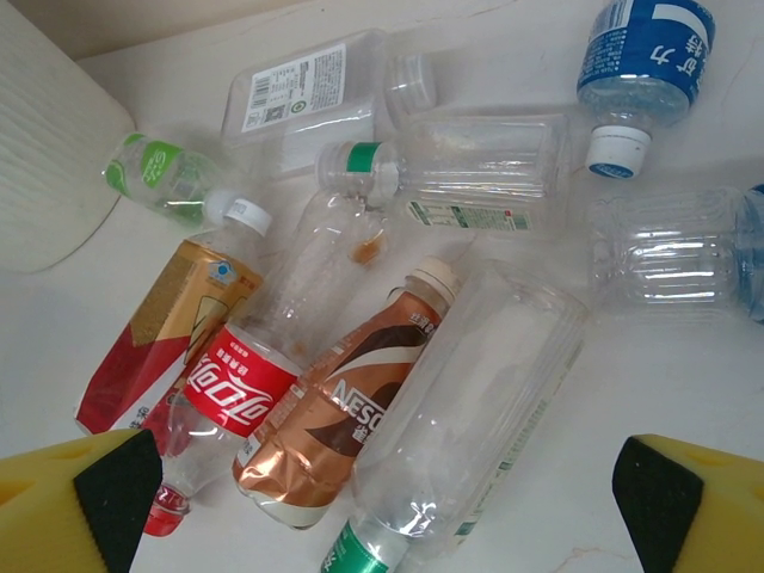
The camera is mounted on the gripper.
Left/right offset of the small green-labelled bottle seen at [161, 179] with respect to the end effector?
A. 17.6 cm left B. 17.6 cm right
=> A. 17.6 cm left
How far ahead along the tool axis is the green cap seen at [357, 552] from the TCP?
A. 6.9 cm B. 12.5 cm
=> A. 6.9 cm
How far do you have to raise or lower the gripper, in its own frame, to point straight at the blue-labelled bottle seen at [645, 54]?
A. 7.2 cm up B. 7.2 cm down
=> A. 7.2 cm up
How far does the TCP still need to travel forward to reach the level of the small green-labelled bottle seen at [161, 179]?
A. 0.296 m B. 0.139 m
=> A. 0.296 m
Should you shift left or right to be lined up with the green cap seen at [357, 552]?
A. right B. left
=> B. left
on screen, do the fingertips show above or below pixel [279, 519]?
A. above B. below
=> A. above
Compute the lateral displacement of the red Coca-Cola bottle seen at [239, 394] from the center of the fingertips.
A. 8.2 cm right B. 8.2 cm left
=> B. 8.2 cm left
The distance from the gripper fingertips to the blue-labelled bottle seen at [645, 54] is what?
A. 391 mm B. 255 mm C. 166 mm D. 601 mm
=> B. 255 mm
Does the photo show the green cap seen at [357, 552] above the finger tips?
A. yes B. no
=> B. no
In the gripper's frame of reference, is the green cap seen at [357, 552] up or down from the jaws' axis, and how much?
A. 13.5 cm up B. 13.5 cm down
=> B. 13.5 cm down
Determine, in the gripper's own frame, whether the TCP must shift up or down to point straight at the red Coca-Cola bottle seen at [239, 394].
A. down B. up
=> A. down
